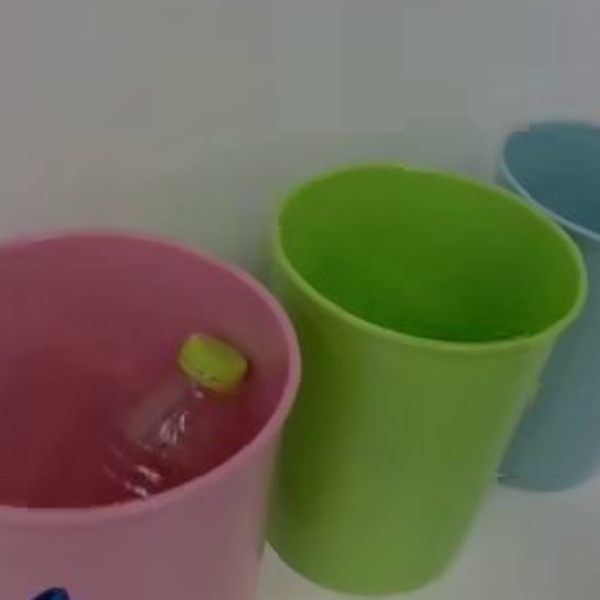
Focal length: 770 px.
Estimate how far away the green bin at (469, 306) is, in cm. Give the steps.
Physical size ≈ 25.4 cm
Edges: (423, 582), (432, 170)
Size in the image = sqrt((432 - 423)^2 + (582 - 170)^2) = 412 px
Depth = focal length * physical size / size in the image = 770 * 25.4 / 412 = 47.5 cm
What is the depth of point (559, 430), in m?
0.512
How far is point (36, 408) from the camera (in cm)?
39.7
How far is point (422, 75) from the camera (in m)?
0.535
